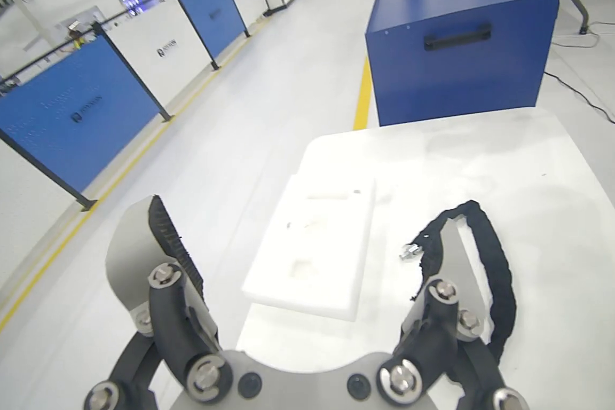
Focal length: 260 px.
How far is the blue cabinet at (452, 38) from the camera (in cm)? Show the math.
Actual size ~ 40.3 cm
Endpoints: (367, 50), (553, 25)
Apparent size = sqrt((553 - 367)**2 + (50 - 25)**2) = 188 px
Distance = focal length * actual size / apparent size = 260 * 40.3 / 188 = 55.7 cm
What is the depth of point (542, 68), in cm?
56.4
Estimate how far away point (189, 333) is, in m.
0.07
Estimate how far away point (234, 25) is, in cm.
454.2
